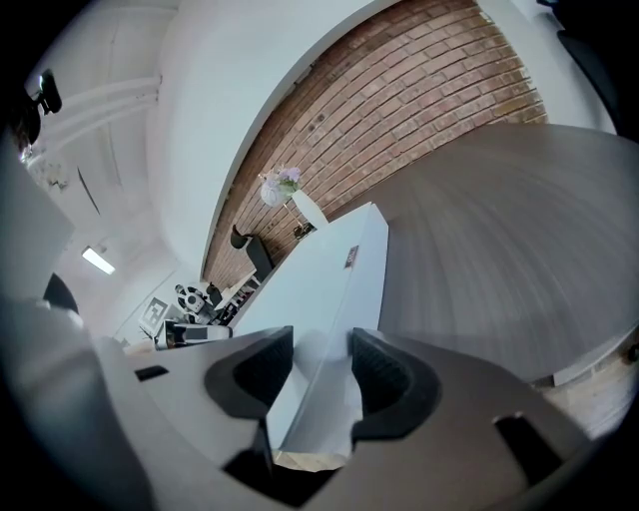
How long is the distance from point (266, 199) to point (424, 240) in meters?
0.69

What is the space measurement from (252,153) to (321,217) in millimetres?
742

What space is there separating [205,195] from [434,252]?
162.2 cm

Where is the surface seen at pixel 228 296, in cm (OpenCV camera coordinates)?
(-100.7, 44.4, 145.5)

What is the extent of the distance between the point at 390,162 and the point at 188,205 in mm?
1994

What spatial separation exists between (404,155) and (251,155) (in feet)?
3.13

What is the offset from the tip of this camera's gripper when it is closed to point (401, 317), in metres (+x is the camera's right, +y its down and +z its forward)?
(0.092, 0.013, 0.036)

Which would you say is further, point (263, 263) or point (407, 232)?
point (263, 263)

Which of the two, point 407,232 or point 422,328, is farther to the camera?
point 407,232

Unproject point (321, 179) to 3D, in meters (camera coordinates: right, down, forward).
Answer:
(0.004, -0.450, 0.827)

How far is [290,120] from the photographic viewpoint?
66.1cm

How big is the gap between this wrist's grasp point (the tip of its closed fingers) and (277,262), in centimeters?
150.2

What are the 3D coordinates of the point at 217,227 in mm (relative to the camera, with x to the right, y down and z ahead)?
(-1254, -349, 1594)

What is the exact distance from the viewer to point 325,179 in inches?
32.23

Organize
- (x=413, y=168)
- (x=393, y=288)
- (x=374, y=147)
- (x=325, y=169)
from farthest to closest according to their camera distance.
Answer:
1. (x=325, y=169)
2. (x=374, y=147)
3. (x=413, y=168)
4. (x=393, y=288)

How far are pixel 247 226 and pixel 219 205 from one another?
327mm

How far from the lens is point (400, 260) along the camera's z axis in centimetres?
20.8

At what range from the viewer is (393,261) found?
0.22 meters

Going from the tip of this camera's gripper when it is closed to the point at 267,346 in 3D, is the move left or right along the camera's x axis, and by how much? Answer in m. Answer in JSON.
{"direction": "left", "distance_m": 0.021}

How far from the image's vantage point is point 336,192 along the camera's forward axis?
2.762ft

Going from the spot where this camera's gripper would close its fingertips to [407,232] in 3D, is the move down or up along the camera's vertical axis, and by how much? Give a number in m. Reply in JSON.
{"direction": "up", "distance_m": 0.096}

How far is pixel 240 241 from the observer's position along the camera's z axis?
1274 millimetres

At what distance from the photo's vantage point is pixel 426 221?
230mm

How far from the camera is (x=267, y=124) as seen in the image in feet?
2.33

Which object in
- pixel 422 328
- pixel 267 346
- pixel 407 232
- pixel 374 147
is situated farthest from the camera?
pixel 374 147

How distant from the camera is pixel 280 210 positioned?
1.09 m

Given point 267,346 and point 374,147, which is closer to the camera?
point 267,346
